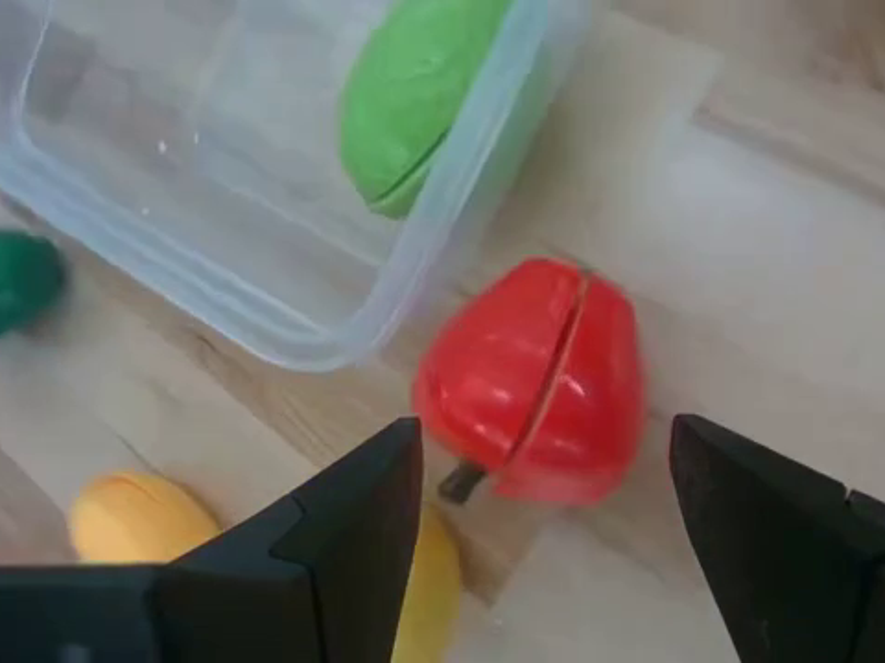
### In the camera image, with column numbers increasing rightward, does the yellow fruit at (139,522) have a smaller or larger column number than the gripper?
Smaller

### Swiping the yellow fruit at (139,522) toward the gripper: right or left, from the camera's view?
Right

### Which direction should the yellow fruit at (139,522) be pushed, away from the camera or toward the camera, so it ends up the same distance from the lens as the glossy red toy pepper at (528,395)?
Toward the camera

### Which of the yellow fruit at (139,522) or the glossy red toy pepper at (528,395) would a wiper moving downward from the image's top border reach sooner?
The glossy red toy pepper

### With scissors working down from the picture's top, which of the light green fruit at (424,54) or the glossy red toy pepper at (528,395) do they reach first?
The light green fruit

